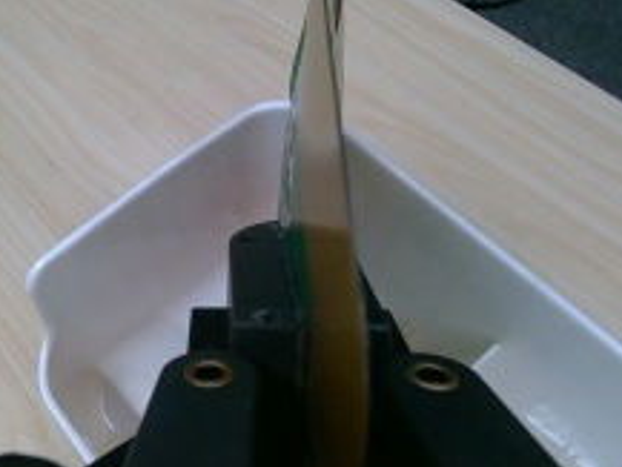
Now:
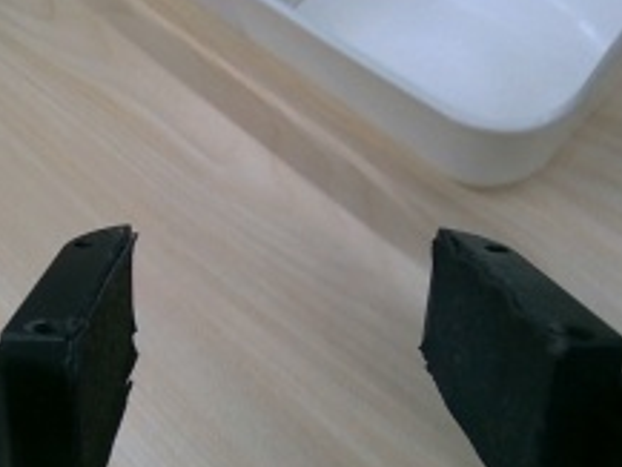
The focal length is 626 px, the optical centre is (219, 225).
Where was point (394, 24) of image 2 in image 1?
out of view
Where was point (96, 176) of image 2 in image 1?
out of view
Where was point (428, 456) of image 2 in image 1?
out of view
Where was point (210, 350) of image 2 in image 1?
out of view
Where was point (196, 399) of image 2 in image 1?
out of view
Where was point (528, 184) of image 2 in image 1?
out of view
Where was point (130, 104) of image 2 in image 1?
out of view
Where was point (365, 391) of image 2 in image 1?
out of view
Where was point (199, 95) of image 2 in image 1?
out of view
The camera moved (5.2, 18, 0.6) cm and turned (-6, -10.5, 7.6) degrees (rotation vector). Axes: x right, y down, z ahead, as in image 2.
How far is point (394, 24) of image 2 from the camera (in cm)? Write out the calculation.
Same point in image 1: out of view, so can't triangulate
Depth ≈ 22.3 cm
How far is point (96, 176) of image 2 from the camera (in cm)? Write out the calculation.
Same point in image 1: out of view, so can't triangulate
Depth ≈ 23.4 cm
